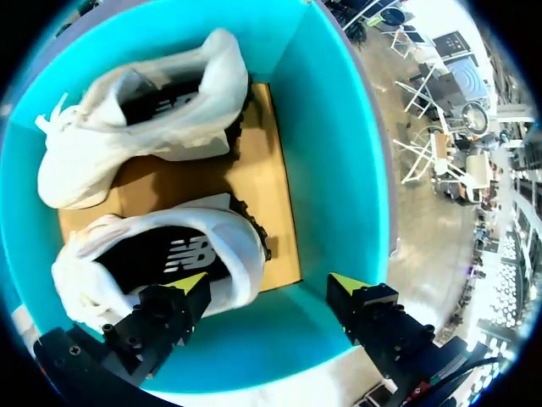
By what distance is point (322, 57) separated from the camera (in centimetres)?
9.6

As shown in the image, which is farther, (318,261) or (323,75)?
(318,261)

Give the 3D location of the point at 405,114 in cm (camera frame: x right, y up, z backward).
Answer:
(157.2, 107.4, -142.3)

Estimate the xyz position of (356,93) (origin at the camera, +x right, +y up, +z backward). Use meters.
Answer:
(0.054, 0.070, -0.084)

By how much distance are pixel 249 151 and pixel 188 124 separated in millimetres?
101

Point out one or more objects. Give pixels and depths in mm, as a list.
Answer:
- shoebox (326, 170): 138 mm

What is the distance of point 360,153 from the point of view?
0.324 feet

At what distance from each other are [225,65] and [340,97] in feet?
0.253

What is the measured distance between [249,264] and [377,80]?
7.118ft

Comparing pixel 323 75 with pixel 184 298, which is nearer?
pixel 184 298

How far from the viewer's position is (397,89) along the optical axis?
1397 millimetres

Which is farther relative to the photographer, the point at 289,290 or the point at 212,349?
the point at 289,290

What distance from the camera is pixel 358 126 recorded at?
0.094m

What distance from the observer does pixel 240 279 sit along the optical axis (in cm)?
8.7

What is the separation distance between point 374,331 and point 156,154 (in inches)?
8.58

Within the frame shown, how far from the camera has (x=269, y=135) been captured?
20.7cm

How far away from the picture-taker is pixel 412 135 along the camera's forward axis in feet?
4.807

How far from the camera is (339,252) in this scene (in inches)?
5.57
